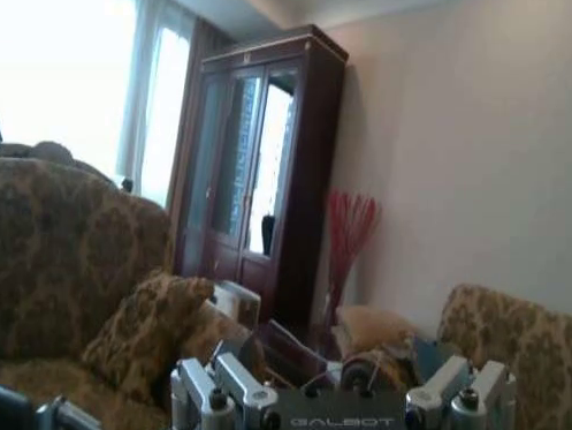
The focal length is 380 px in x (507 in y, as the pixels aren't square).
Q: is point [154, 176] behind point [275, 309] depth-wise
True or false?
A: true
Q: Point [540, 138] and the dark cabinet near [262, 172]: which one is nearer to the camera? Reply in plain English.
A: Point [540, 138], it seems.
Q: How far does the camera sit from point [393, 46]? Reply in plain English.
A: It's roughly 8.8 ft from the lens.
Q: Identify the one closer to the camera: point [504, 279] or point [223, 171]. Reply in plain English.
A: point [504, 279]
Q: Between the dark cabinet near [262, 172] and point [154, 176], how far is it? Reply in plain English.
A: 4.6 ft
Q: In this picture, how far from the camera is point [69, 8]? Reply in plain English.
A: It's 11.2 ft away.
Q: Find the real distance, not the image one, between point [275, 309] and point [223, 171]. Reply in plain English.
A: Around 3.9 ft, point to point.
